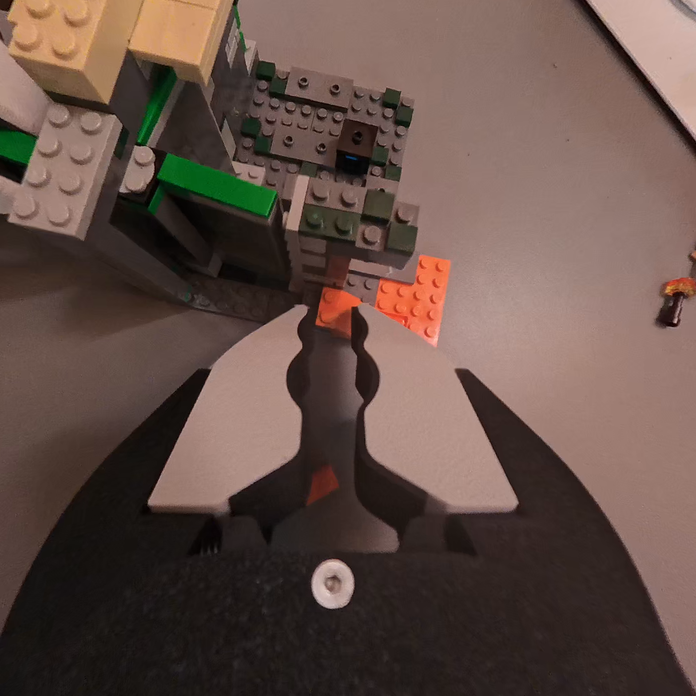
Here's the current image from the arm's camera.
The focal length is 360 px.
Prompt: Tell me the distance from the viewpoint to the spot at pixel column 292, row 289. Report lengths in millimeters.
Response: The spot at pixel column 292, row 289 sits about 161 millimeters away.

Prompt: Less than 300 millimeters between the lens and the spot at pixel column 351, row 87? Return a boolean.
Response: True

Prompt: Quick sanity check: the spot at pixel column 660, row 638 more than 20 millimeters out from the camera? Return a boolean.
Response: True

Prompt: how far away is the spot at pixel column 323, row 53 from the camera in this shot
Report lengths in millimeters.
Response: It's about 181 millimeters away.

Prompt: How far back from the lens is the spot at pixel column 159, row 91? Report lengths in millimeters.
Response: That's 94 millimeters.

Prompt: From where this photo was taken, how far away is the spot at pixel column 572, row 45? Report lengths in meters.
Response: 0.196 meters, roughly.

